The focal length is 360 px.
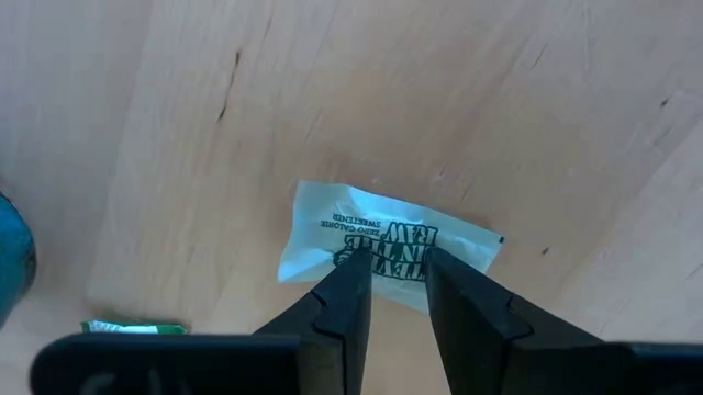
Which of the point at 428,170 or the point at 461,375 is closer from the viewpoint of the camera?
the point at 461,375

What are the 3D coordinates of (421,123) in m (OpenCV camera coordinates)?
(0.018, -0.020, 0.094)

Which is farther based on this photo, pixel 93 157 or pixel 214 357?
pixel 93 157

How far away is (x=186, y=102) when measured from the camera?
10.0 cm

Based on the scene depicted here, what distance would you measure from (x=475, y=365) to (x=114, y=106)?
0.117 metres

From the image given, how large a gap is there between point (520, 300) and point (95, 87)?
125mm

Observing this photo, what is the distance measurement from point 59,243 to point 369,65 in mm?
121

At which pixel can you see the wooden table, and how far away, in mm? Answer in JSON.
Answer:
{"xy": [221, 110], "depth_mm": 99}

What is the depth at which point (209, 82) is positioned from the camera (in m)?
0.097

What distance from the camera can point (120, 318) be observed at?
5.08 inches

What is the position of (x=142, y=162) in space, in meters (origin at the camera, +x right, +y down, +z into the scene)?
(-0.065, -0.012, 0.108)

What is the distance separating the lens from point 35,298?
13.1cm

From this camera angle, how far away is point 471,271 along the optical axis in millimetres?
86

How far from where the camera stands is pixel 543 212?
0.319ft

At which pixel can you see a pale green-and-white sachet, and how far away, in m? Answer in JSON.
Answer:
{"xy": [379, 247], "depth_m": 0.105}

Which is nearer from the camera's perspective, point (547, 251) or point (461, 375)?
point (461, 375)

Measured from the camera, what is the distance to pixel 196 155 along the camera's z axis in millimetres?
105

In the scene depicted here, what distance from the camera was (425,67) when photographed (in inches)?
3.52
